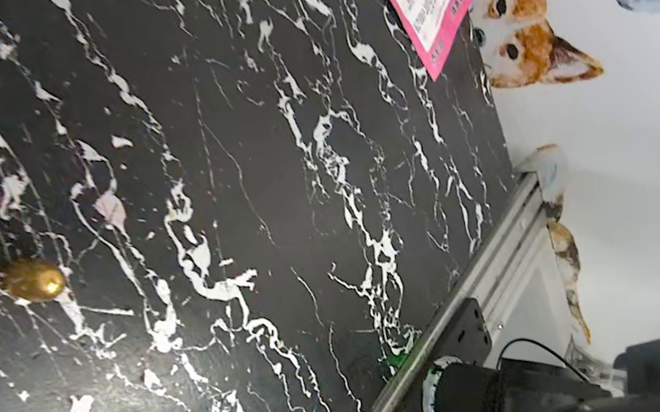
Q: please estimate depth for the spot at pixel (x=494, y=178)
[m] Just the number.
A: 0.600
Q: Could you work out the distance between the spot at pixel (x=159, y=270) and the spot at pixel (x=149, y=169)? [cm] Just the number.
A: 5.5
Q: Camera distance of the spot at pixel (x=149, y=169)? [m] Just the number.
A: 0.315
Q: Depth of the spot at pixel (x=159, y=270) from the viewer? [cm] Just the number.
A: 31.5
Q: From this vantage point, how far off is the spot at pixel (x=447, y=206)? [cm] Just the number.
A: 53.3
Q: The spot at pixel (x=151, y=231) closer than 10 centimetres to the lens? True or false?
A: False.
